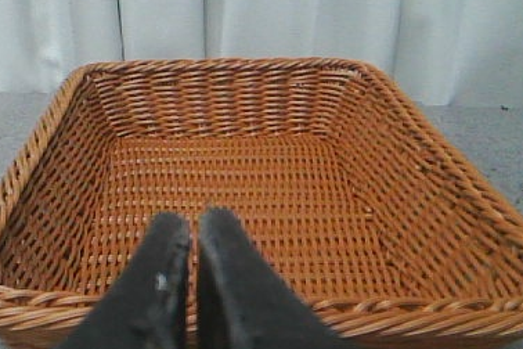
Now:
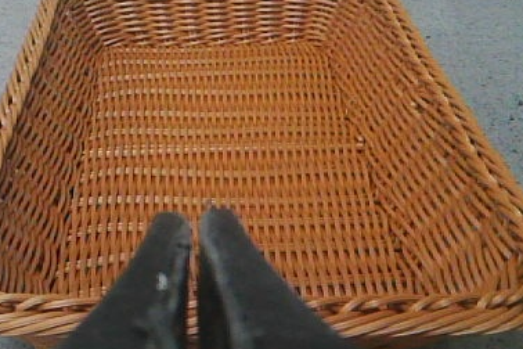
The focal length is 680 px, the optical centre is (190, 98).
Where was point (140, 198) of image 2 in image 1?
hidden
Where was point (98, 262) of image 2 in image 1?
hidden
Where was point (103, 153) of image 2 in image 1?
[113, 220]
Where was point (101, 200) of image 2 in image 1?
[111, 258]
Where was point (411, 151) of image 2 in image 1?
[418, 209]
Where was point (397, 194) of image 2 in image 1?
[408, 251]
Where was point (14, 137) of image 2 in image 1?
[30, 186]
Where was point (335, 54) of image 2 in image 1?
[340, 143]
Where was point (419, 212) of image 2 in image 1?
[431, 262]
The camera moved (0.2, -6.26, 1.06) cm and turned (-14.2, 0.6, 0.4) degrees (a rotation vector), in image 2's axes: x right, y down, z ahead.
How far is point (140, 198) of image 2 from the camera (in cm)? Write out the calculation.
In image 1: hidden, so can't triangulate
Depth by eye ≈ 37.4 cm
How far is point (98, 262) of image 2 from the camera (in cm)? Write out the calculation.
In image 1: hidden, so can't triangulate
Depth by eye ≈ 33.6 cm
